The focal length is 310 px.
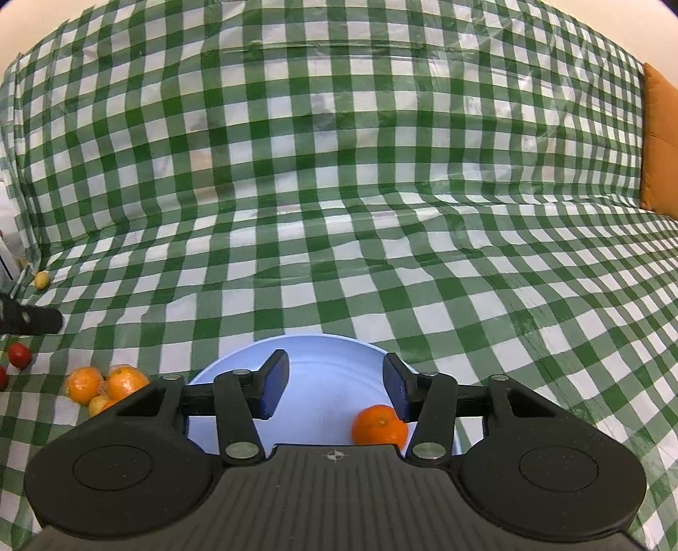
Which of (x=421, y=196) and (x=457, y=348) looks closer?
(x=457, y=348)

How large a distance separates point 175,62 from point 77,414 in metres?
0.447

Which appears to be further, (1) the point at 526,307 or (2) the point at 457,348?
(1) the point at 526,307

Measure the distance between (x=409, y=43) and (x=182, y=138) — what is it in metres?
0.364

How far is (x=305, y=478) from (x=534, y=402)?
0.204 feet

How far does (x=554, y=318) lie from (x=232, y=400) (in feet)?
1.074

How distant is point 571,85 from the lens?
1.327ft

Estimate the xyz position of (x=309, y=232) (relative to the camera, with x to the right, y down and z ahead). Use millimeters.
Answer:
(-32, -64, 393)

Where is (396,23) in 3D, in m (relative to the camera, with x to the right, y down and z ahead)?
(0.092, -0.389, 0.350)

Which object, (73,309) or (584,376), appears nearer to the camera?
(584,376)

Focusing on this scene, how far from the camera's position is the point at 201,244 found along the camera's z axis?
38.3 centimetres

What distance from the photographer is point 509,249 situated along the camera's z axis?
1.225 ft

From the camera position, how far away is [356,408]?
218 mm

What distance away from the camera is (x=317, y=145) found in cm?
42.7

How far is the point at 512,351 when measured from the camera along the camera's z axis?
0.839ft

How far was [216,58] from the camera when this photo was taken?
0.332m

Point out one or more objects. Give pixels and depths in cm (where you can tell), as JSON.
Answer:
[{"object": "light blue plate", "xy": [335, 382], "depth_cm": 23.5}, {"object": "orange cushion", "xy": [659, 140]}]

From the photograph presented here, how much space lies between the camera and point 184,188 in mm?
416
